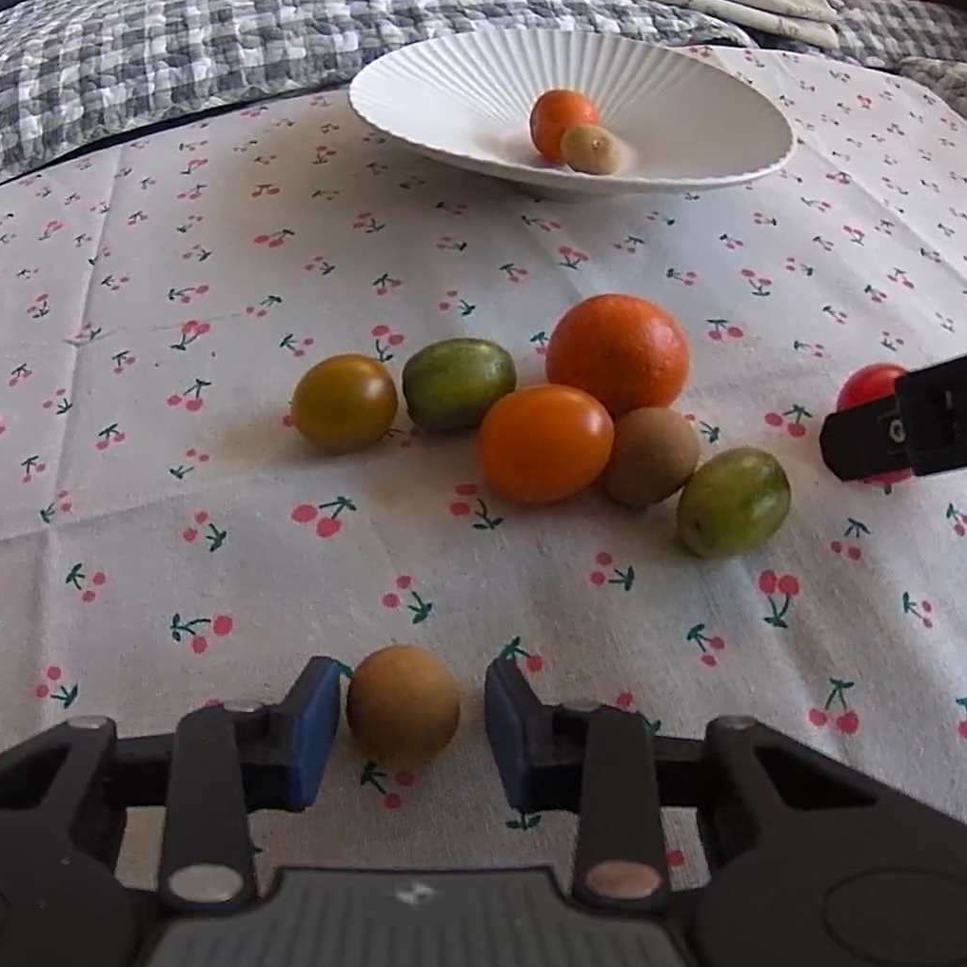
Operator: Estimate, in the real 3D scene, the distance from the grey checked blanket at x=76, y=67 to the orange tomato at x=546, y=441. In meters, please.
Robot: 0.434 m.
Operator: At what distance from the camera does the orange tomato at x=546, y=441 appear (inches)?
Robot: 7.2 in.
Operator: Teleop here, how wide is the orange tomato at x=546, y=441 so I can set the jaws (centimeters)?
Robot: 3.6 cm.
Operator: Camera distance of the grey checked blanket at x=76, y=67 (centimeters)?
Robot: 37.6 cm.
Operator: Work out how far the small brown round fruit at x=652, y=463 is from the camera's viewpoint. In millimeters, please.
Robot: 183 mm.
